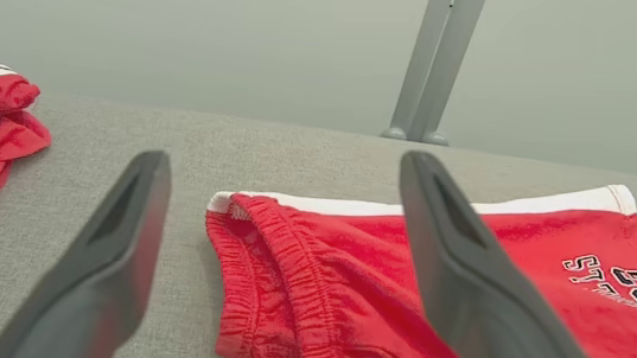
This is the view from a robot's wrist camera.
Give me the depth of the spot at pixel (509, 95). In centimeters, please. approximately 87.3 cm
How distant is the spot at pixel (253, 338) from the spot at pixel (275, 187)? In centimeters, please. approximately 15.9 cm
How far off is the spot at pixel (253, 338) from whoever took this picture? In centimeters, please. approximately 26.6 cm
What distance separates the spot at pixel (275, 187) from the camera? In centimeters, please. approximately 41.0 cm
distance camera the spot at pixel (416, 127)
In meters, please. approximately 0.882 m
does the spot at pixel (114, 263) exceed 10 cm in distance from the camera no
